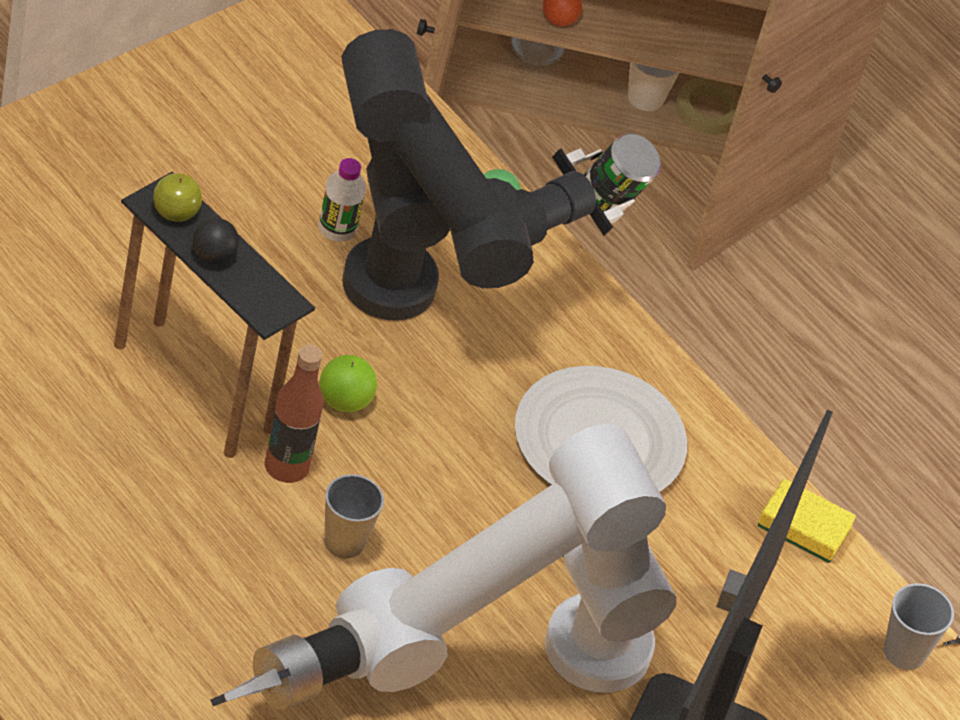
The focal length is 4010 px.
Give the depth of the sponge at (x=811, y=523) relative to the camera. 532 centimeters
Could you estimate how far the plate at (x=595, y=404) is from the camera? 543 centimeters
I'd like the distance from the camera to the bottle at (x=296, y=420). 516 centimeters
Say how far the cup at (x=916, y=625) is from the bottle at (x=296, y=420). 86 centimeters
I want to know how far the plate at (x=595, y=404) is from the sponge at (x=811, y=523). 34 centimeters
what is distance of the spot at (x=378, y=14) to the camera 695 centimeters
